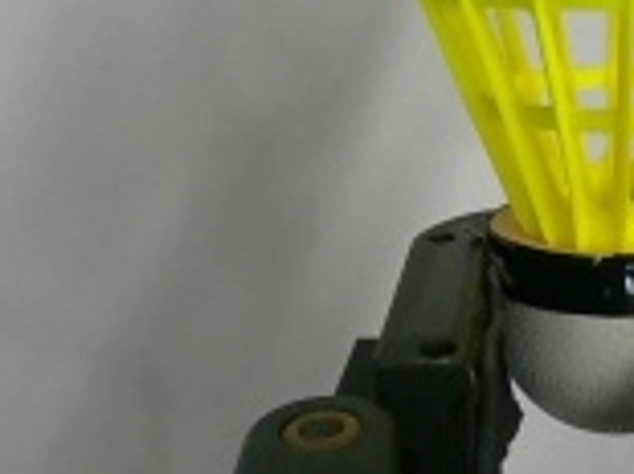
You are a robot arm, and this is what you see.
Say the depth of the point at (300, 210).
Roughly 205 mm.
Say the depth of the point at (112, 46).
Roughly 206 mm.
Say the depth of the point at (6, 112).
Roughly 208 mm.
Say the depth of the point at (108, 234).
Roughly 208 mm.
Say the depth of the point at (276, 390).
Roughly 207 mm.
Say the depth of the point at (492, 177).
Roughly 202 mm.
